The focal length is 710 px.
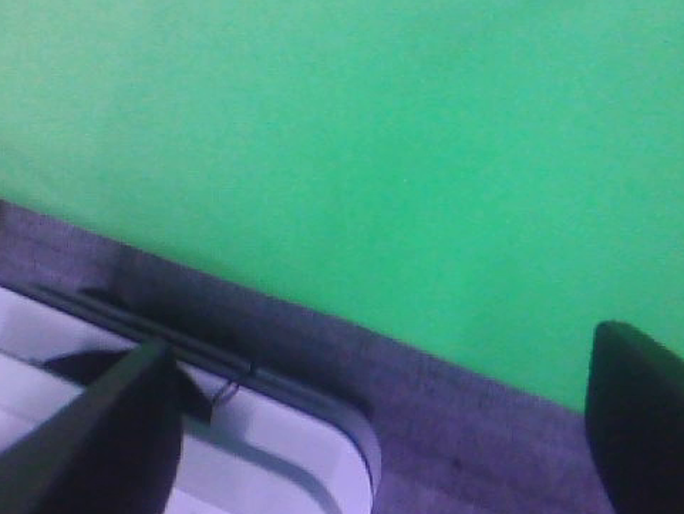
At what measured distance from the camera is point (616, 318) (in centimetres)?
28.9

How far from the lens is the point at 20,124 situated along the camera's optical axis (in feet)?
1.092

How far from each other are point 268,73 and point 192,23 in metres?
0.043

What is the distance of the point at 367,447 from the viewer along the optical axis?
0.796m

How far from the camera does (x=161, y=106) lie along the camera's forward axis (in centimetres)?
32.2

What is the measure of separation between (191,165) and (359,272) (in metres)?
0.090

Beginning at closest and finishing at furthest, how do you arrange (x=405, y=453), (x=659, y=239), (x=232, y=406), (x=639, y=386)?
(x=639, y=386)
(x=659, y=239)
(x=232, y=406)
(x=405, y=453)

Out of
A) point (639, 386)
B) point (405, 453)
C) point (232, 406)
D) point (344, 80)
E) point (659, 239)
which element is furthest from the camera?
point (405, 453)

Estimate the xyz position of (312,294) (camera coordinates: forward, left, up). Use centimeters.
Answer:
(31.0, 1.3, -1.6)

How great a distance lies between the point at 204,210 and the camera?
0.318 m

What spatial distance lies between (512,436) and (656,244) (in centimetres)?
74.6

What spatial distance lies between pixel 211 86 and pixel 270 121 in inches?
1.28

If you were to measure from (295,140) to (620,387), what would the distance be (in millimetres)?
227

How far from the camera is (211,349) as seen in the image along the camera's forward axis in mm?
872

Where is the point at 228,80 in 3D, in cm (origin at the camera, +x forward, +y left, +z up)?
(31.8, 5.1, 7.9)

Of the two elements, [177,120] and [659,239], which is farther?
[177,120]

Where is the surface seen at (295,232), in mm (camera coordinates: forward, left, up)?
(311, 20, 11)

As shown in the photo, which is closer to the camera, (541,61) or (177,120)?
(541,61)

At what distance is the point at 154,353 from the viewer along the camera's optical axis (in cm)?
11.3

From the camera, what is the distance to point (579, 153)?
293 mm

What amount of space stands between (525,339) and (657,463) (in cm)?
20.1

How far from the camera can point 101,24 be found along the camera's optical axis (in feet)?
1.074
